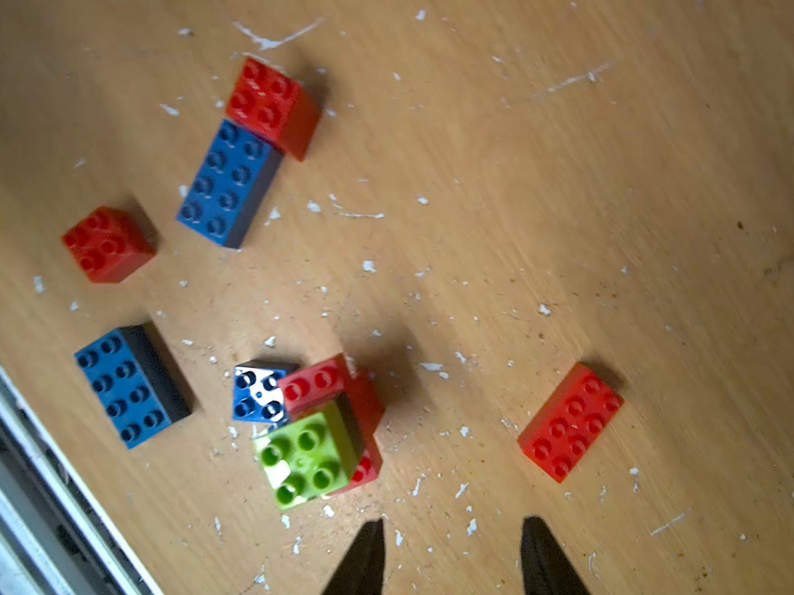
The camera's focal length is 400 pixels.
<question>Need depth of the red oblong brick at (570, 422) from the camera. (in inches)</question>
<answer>Looks like 9.5 in.</answer>
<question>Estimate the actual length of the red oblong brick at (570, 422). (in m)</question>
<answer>My estimate is 0.062 m.</answer>
